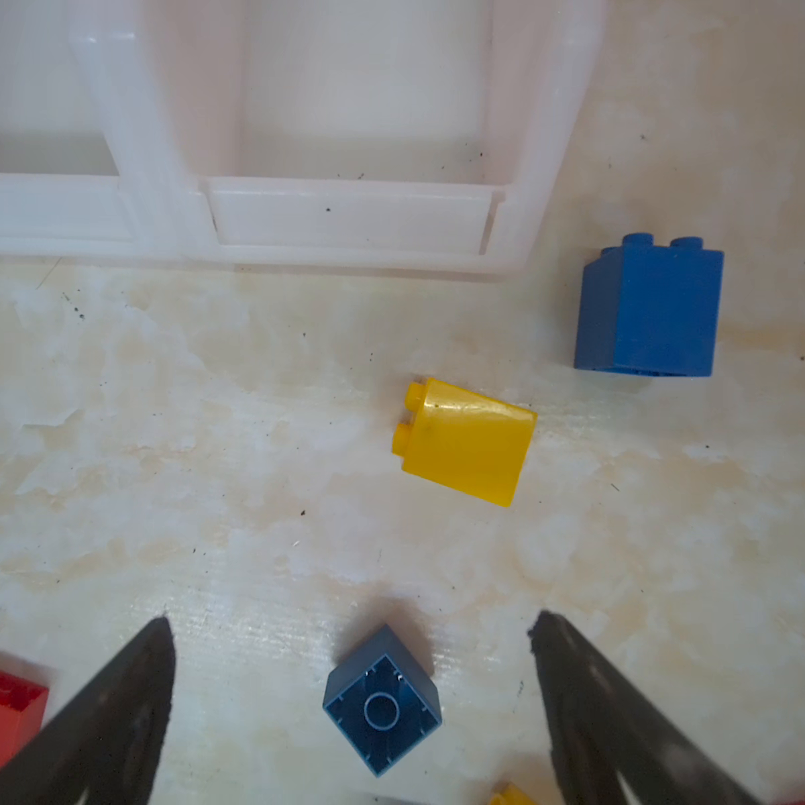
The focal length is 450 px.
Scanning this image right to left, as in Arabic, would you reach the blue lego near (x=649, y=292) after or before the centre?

before

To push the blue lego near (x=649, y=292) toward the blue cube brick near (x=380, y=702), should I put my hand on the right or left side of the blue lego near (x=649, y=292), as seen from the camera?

right

